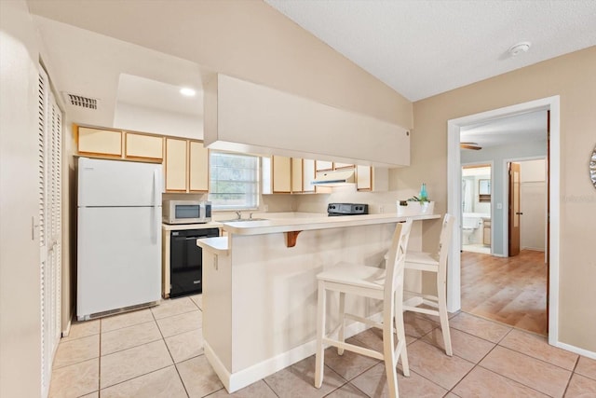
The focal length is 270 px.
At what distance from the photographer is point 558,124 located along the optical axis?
232cm

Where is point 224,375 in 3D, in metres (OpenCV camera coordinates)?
(-0.49, 1.18, 1.84)

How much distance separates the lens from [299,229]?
6.04 ft

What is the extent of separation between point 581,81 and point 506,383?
240cm

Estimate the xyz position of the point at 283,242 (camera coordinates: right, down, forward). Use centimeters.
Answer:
(-11, 32, 202)

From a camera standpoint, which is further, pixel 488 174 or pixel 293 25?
pixel 488 174

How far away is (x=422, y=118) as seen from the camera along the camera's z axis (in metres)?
3.28

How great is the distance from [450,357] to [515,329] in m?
1.01

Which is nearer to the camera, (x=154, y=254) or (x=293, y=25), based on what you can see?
(x=293, y=25)

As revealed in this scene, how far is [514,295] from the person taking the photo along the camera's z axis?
3521mm

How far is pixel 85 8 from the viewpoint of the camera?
1.36 metres

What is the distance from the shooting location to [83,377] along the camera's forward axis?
6.34 feet

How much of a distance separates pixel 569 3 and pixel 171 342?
392cm

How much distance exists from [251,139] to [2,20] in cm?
124

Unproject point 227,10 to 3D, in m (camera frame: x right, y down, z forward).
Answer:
(-0.46, -1.24, 1.81)

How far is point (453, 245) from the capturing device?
303 centimetres

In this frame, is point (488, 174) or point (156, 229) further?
point (488, 174)

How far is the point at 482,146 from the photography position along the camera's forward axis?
612 cm

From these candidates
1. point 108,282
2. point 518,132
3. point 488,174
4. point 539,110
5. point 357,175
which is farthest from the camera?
point 488,174

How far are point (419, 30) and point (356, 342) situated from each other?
2.63m

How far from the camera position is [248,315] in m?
1.86

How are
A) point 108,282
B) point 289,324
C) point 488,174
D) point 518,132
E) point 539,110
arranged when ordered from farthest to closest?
point 488,174
point 518,132
point 108,282
point 539,110
point 289,324

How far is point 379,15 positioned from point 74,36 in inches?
76.9
